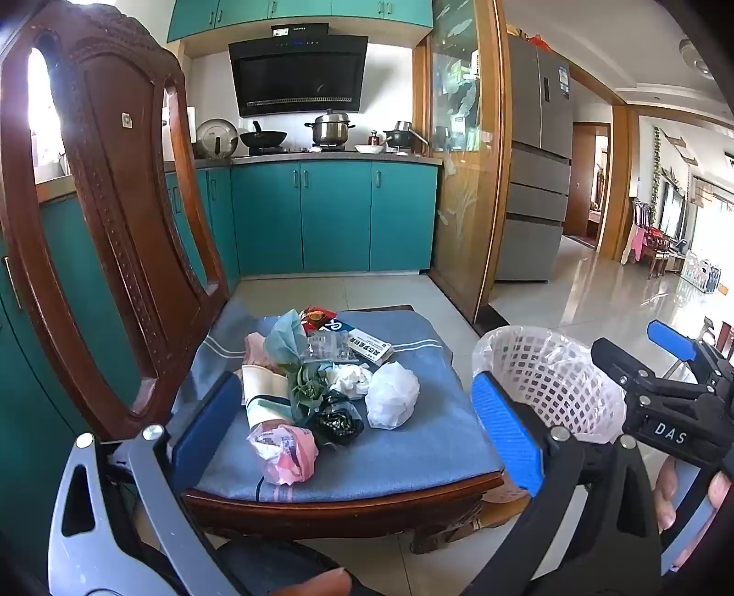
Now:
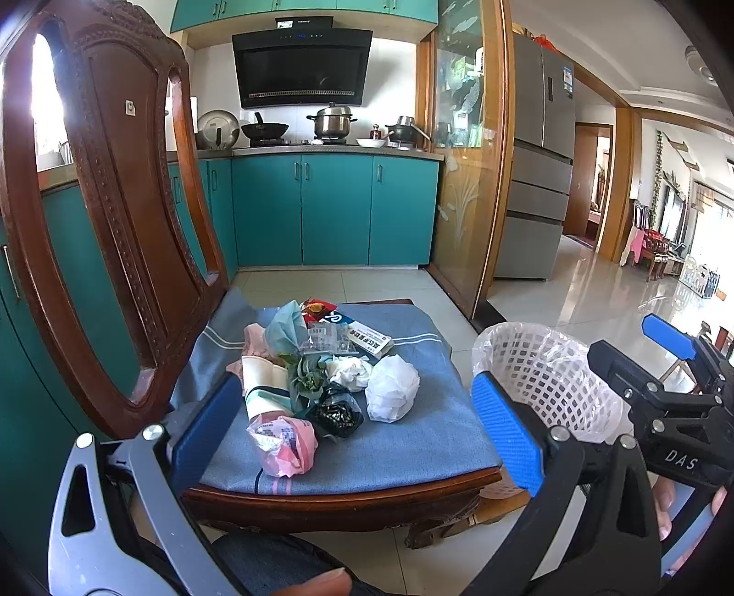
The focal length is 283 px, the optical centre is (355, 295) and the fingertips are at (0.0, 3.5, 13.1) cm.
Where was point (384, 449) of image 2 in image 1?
[385, 456]
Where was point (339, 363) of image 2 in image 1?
[339, 371]
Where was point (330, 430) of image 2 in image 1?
[330, 438]
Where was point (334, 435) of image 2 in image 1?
[334, 443]
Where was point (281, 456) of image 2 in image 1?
[281, 464]
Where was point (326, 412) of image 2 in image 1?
[326, 420]
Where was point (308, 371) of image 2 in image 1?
[308, 379]
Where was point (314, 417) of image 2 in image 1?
[314, 426]
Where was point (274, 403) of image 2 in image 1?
[274, 411]
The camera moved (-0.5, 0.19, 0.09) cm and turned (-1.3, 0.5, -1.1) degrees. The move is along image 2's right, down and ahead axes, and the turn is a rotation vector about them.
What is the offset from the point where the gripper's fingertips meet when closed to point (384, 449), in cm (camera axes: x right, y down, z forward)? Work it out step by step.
In image 1: (385, 456)
Lens distortion: too large to triangulate
Depth by eye ~ 29.4 cm
Right of the camera ~ 3.4 cm
Down from the camera ~ 18.0 cm
Offset = (right, down, depth) - fingertips = (3.4, 18.0, 29.4) - (0.0, 3.5, 13.1) = (3.4, 14.5, 16.3) cm
Between the fingers? no
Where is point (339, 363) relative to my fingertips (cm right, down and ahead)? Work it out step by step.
In image 1: (339, 371)
Lens distortion: small
Without the rotation = (339, 371) rotated by (1.3, -0.5, 1.1) degrees = (335, 364)
Parallax in x = 335 - 339 = -4 px, too small to triangulate
Depth by eye ~ 36.1 cm
Right of the camera = (x - centre x) * depth / focal length = (339 - 355) * 36.1 / 283 = -2.0 cm
Down from the camera = (y - centre y) * depth / focal length = (363 - 295) * 36.1 / 283 = 8.7 cm
Offset = (right, down, depth) - fingertips = (-2.0, 8.7, 36.1) - (0.0, 3.5, 13.1) = (-2.0, 5.2, 23.0) cm
Between the fingers? no
